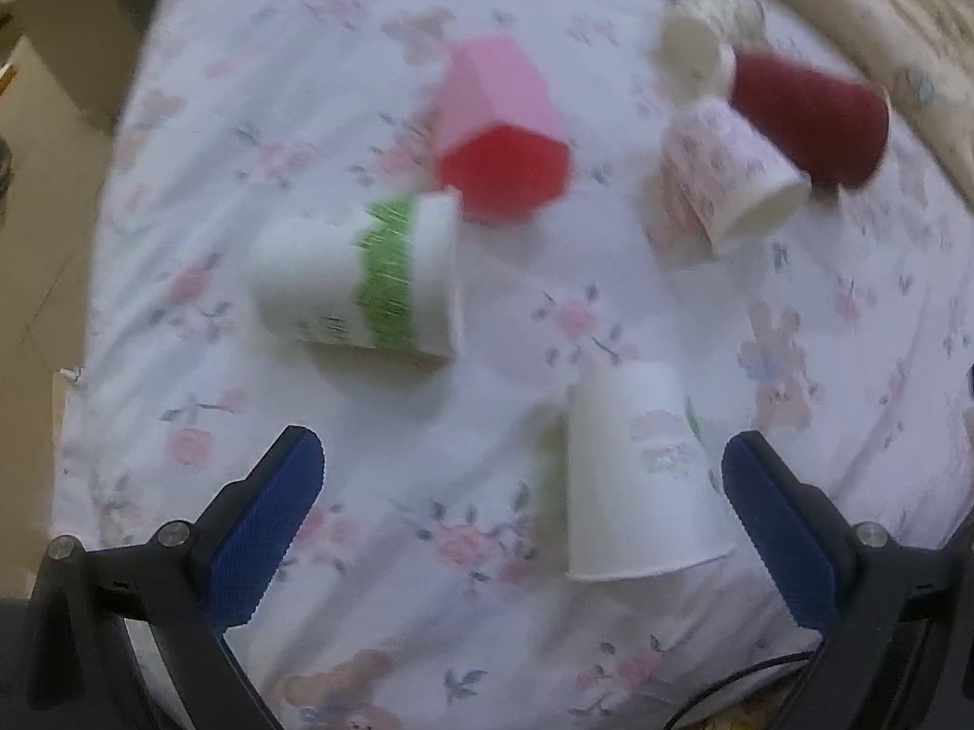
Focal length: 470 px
Operator: Measure the width of the small printed cup located at x=366, y=278 from the image.
Robot: 2.1 inches
Operator: Please identify which of the pink-patterned cup located at x=738, y=180 and the floral bedsheet located at x=422, y=642 is nearest the camera.
Robot: the floral bedsheet
Operator: how far apart the pink-patterned cup located at x=738, y=180 and the floral bedsheet located at x=422, y=642
Robot: 10.3 inches
